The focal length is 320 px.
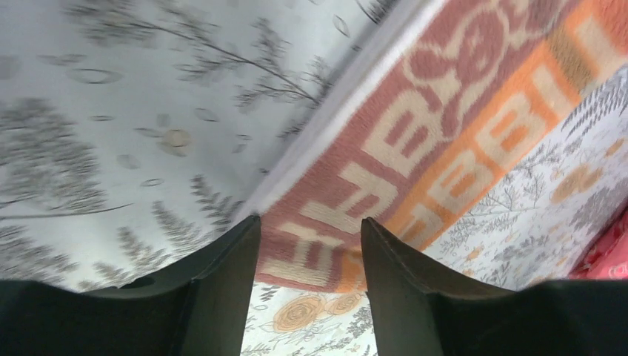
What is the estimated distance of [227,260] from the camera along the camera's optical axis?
98mm

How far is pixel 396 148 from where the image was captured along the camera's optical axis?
0.501ft

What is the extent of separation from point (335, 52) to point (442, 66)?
47mm

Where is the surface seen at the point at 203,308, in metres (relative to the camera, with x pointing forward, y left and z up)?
(0.078, 0.028, -0.031)

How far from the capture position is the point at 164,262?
151mm

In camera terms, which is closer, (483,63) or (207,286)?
(207,286)

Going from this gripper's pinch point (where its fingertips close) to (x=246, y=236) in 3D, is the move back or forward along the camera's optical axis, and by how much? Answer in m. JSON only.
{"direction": "back", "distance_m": 0.025}

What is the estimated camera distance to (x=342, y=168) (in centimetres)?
14.6

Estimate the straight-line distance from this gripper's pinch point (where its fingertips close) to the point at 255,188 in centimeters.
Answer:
3.0

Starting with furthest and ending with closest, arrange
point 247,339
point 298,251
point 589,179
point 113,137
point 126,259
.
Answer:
point 589,179, point 247,339, point 298,251, point 126,259, point 113,137

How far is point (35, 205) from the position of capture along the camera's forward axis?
112mm

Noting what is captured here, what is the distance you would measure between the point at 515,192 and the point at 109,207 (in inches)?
11.51

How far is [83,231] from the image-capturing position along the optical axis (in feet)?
0.41

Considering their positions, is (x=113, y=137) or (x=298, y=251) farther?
(x=298, y=251)

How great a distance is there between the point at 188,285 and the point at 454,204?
17.7 centimetres

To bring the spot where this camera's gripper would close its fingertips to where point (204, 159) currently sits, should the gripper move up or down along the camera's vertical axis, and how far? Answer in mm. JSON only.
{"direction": "up", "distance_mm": 28}

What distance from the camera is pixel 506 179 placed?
25.1cm

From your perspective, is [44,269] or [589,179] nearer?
[44,269]

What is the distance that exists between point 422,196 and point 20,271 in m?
0.19

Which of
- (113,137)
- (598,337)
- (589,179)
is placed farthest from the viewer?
(589,179)

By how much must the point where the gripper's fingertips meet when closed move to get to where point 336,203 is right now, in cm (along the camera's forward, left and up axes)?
(0.9, -1.3, 0.8)

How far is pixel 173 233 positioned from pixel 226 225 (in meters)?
0.02

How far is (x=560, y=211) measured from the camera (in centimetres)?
34.7

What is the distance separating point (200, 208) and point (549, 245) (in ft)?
1.43

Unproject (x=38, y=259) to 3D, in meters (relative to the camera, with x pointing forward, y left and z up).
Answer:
(0.123, 0.108, -0.031)

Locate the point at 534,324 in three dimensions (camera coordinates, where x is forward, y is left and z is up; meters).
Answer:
(0.039, -0.027, -0.018)

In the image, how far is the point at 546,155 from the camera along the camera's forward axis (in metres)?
0.26
